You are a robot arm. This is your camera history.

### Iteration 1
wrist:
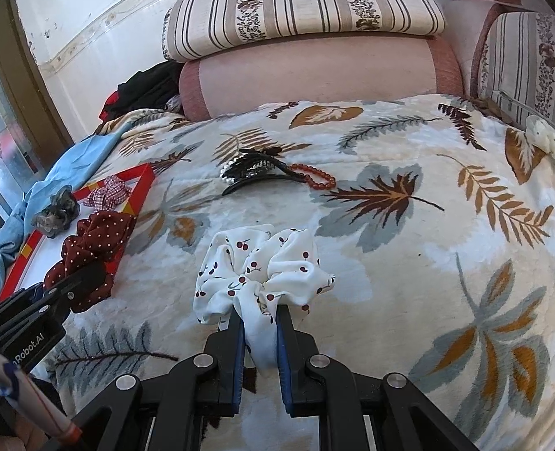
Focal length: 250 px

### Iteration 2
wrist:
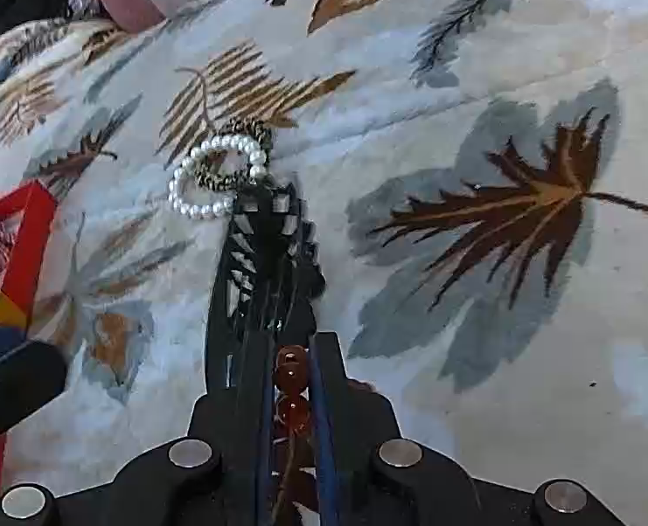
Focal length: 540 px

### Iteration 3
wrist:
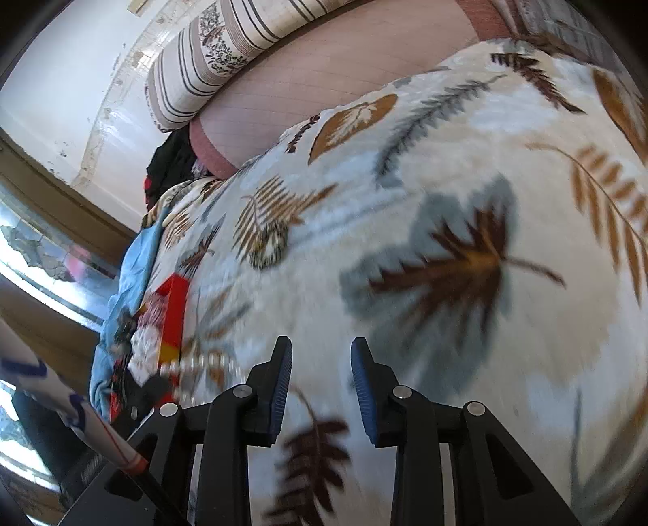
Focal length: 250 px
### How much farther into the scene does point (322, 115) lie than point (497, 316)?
10 inches

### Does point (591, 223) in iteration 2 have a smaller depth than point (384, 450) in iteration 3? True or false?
False

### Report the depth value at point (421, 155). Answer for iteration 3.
8 inches

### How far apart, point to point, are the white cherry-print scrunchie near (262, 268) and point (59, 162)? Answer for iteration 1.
37 inches

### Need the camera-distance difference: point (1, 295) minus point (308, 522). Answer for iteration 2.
5 inches

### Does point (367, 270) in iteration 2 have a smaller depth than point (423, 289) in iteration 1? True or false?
False

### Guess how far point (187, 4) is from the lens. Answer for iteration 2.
22 inches

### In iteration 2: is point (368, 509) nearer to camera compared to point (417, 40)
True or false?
True

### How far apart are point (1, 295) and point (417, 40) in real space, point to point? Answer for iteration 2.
13 inches

